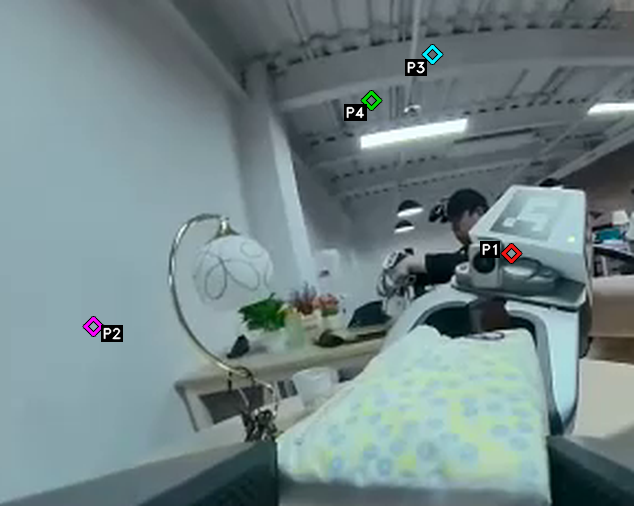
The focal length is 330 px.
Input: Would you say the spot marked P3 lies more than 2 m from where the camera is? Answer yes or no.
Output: yes
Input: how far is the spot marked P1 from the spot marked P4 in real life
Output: approx 3.6 m
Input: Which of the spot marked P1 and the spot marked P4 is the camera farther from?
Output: Probably the spot marked P4.
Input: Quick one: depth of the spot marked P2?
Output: Maybe 1.0 m.
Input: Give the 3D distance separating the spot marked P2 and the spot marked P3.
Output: Looks like 2.9 m.
